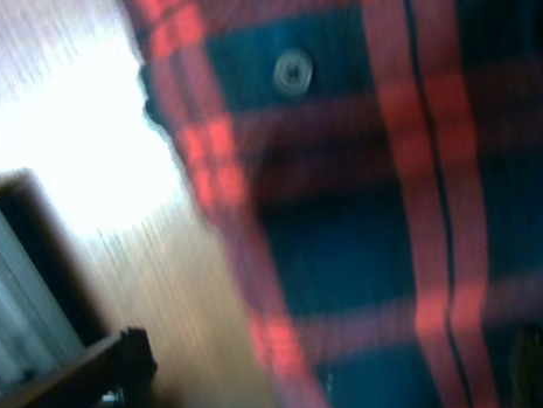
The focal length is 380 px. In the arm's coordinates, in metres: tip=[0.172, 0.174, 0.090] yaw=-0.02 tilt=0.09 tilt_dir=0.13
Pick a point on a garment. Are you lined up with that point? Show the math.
Garment: at (410, 186)
Spot straight below the gripper: (308, 250)
Error right in the image ≈ 0.035 m
Error up in the image ≈ 0.025 m
Image right, in the arm's axes = (cos(yaw), sin(yaw)) = (cos(-0.02), sin(-0.02)) = (1.000, -0.020)
Image up, in the arm's axes = (-sin(yaw), cos(yaw)) = (0.020, 1.000)
Move = error right × image right + error up × image up = 0.035 × (1.000, -0.020) + 0.025 × (0.020, 1.000) = (0.036, 0.024) m
Target = tip + move = (0.172, 0.174) + (0.036, 0.024) = (0.208, 0.198) m
Length of the move = √(0.036² + 0.024²) = 0.043 m
Lined up (within 0.02 m)? 0.043 ≥ 0.02, so no
